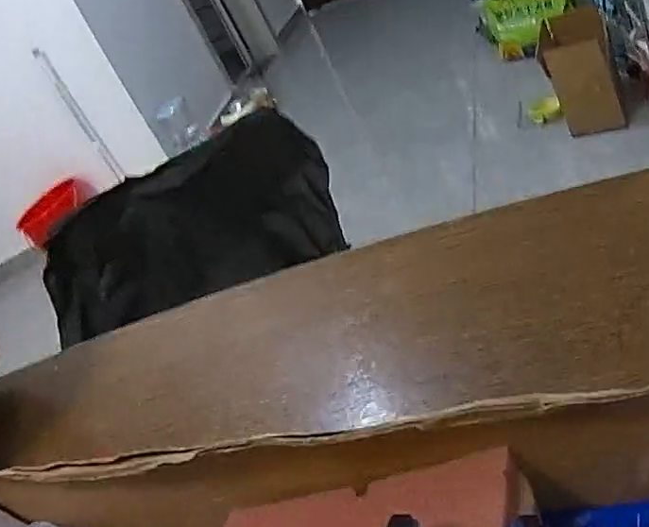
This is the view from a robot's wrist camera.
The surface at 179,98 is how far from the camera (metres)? Roughly 2.82 metres
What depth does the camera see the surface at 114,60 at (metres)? Roughly 2.53 metres
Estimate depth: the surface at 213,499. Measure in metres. Roughly 0.21 metres
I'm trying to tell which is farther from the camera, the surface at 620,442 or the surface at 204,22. The surface at 204,22
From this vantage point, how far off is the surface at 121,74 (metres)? Roughly 2.56 metres
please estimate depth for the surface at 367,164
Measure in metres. Roughly 2.27 metres
